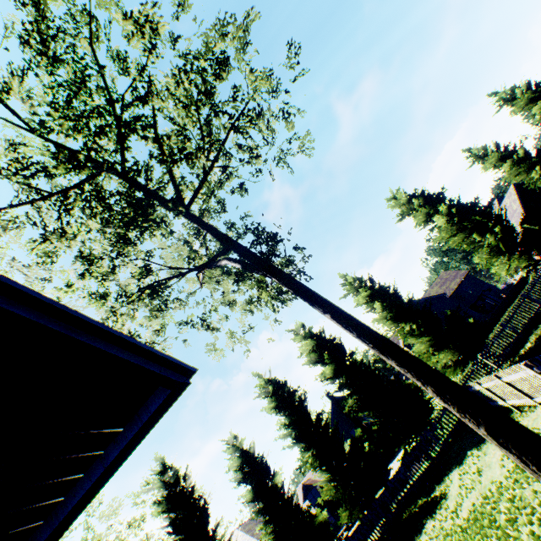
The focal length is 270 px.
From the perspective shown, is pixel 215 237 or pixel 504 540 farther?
pixel 215 237

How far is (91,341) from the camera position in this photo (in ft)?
6.60

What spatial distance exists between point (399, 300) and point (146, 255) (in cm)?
1864

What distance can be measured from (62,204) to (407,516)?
798 inches

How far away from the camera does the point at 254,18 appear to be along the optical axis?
44.3 feet

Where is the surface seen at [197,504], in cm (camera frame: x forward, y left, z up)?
(1988, 537, -1717)

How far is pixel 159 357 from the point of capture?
2428 mm

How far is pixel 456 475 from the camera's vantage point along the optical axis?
1083cm

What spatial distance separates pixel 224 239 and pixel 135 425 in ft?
29.5

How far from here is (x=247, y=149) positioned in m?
13.5

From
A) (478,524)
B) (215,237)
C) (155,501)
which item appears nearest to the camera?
(478,524)

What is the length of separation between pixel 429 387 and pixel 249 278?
26.3ft

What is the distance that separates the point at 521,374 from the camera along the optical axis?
6918 mm

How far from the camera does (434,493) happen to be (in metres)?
11.8

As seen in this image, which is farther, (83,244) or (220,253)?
(83,244)

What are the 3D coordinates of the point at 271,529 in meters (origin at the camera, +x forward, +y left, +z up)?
(16.83, -0.08, -16.12)

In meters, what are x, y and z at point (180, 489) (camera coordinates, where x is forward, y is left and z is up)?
(20.08, 6.68, -16.28)

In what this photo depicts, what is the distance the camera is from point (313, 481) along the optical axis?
42312mm

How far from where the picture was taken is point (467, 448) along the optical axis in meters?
11.9

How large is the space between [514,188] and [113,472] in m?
49.5

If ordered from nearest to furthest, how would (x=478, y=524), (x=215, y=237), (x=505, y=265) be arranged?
(x=478, y=524) → (x=215, y=237) → (x=505, y=265)

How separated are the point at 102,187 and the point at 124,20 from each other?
6.94 metres

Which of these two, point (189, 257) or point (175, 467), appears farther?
point (175, 467)
